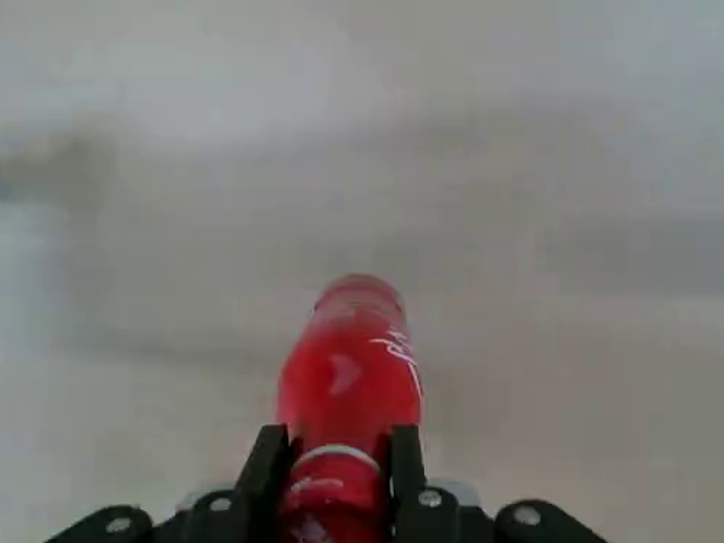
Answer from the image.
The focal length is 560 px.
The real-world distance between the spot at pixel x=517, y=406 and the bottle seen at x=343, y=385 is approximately 13.7 inches.
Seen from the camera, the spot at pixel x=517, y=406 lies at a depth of 18.8 inches.
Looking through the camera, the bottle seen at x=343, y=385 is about 6.7 inches away.
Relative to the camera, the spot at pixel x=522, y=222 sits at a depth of 16.9 inches.
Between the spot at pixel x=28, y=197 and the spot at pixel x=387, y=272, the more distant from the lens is the spot at pixel x=28, y=197.
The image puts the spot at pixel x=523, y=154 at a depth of 16.3 inches.
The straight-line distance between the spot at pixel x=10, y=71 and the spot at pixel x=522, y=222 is 21.0 inches.
